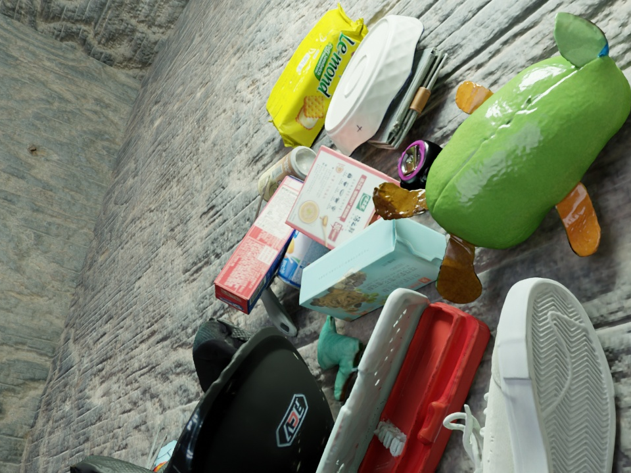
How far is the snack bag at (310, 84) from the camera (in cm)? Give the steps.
Edges: (343, 10), (283, 140)
Real size ≈ 24.5 cm
Size in pixels = √((343 - 283)² + (140 - 10)²) = 143 px
Focal length ≈ 600 px
Distance = focal length × real size / size in pixels = 600 × 24.5 / 143 = 102.8 cm
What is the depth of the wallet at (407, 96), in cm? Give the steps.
Edges: (436, 49), (382, 148)
Real size ≈ 14.4 cm
Size in pixels = √((436 - 382)² + (148 - 49)²) = 113 px
Distance = focal length × real size / size in pixels = 600 × 14.4 / 113 = 76.5 cm
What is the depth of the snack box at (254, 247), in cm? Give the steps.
Edges: (302, 181), (221, 301)
Real size ≈ 20.6 cm
Size in pixels = √((302 - 221)² + (301 - 181)²) = 145 px
Distance = focal length × real size / size in pixels = 600 × 20.6 / 145 = 85.2 cm
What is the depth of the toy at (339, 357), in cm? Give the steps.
Edges: (327, 315), (340, 400)
Real size ≈ 10.1 cm
Size in pixels = √((340 - 327)² + (400 - 315)²) = 86 px
Distance = focal length × real size / size in pixels = 600 × 10.1 / 86 = 70.5 cm
